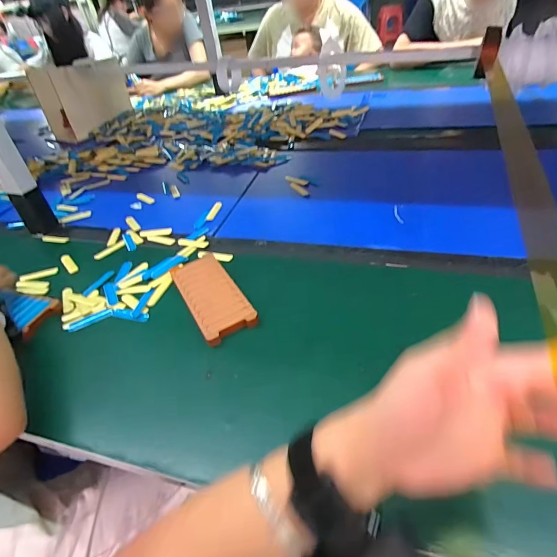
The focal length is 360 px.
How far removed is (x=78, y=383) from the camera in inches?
18.07

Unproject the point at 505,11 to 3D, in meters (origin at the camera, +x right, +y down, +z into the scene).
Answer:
(0.812, -0.953, 1.301)

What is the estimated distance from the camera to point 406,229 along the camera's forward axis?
617 mm

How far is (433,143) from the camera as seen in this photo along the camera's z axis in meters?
0.833

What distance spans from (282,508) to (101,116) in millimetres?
1270

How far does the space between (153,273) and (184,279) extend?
0.221 feet

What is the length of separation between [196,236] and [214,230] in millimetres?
33

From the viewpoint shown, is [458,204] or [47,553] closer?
[47,553]

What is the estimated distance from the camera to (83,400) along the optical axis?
1.447 ft

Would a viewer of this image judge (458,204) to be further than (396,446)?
Yes

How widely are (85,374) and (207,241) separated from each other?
0.280 m

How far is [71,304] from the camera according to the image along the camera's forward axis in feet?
1.789

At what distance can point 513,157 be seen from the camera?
0.362m

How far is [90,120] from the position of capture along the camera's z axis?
113.4 centimetres

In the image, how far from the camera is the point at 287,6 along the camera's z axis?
61.37 inches

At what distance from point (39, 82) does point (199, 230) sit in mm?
814

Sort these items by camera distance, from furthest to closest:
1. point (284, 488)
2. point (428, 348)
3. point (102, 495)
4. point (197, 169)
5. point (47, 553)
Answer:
point (197, 169), point (102, 495), point (47, 553), point (284, 488), point (428, 348)

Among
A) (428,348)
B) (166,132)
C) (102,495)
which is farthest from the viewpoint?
(166,132)

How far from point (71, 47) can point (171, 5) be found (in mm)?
606

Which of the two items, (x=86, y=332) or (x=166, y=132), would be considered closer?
(x=86, y=332)

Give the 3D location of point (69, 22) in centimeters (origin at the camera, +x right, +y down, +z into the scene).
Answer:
(-99.3, -121.7, 173.1)

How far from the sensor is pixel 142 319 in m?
0.514

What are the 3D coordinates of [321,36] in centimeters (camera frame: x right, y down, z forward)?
(18.5, -105.4, 158.4)
